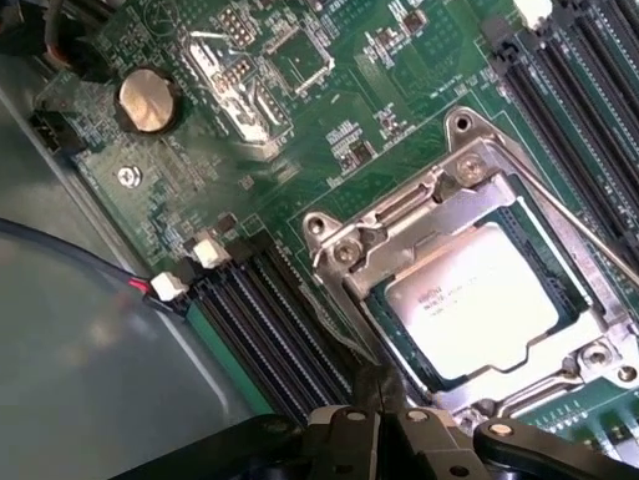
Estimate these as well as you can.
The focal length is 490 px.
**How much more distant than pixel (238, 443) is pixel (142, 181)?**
8.3 cm

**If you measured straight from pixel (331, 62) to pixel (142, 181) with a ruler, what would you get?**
7.9 cm

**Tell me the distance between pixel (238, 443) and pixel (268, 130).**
10.2 cm

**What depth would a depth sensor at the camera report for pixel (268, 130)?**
16.3 cm

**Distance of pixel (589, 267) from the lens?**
14.6 cm

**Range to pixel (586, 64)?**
13.4 cm

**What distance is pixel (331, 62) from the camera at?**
15.4 cm

